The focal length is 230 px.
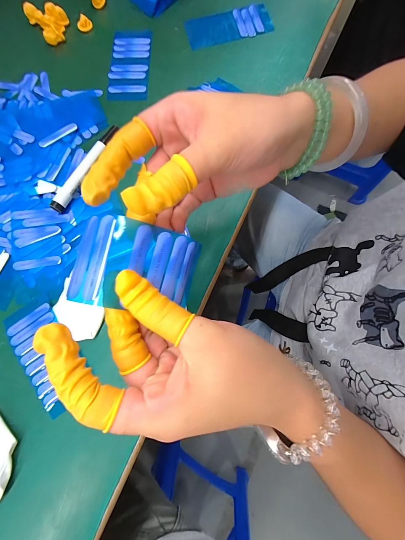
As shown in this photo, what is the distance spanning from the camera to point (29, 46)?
351mm

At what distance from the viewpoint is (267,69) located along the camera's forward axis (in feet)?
1.059

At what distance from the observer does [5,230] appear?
10.58 inches

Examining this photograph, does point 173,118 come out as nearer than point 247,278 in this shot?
Yes

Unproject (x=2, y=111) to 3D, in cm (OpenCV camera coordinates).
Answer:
(-25.7, -20.3, 30.0)

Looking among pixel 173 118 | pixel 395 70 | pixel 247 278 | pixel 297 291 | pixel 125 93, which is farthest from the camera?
pixel 247 278

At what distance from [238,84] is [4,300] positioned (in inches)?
15.71

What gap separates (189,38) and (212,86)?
9.6 cm

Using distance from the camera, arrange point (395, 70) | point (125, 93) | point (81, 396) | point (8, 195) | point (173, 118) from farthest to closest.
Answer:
point (125, 93) > point (8, 195) > point (395, 70) > point (173, 118) > point (81, 396)

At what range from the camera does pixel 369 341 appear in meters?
0.244

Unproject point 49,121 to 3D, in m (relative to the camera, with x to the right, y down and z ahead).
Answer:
(-0.195, -0.190, 0.300)

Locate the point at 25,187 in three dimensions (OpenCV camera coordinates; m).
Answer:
(-0.211, -0.098, 0.279)

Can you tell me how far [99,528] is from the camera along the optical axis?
0.718 ft

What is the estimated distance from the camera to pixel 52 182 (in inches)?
11.15

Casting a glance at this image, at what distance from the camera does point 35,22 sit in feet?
1.113

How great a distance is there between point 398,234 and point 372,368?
15.1 cm

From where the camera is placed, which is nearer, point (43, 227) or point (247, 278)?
point (43, 227)

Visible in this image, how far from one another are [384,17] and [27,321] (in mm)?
990

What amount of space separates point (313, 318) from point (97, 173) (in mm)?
288

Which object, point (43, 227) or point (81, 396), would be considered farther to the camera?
point (43, 227)

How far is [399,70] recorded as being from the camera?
0.754 ft

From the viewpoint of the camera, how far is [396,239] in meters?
0.263
